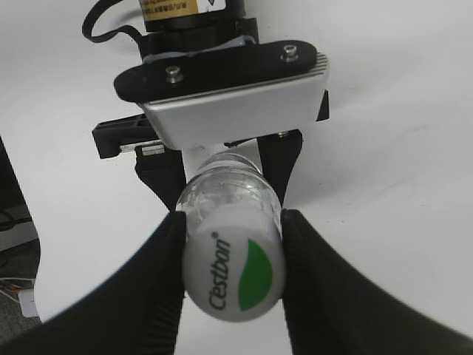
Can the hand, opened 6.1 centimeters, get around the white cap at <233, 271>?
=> Yep
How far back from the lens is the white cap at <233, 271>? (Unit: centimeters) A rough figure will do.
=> 10
